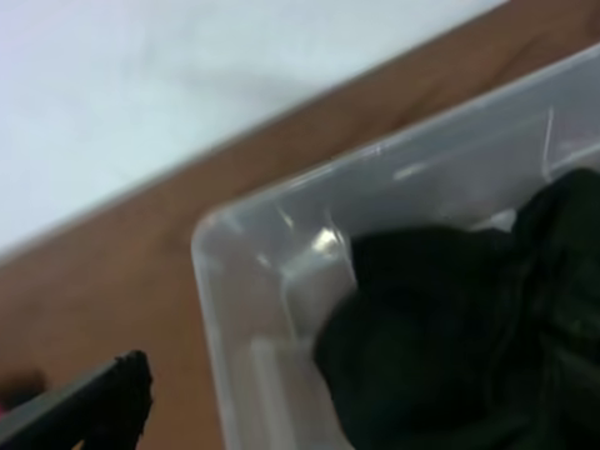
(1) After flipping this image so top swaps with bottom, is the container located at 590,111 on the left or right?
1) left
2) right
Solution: 2
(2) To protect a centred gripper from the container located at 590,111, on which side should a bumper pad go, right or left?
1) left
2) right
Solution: 2
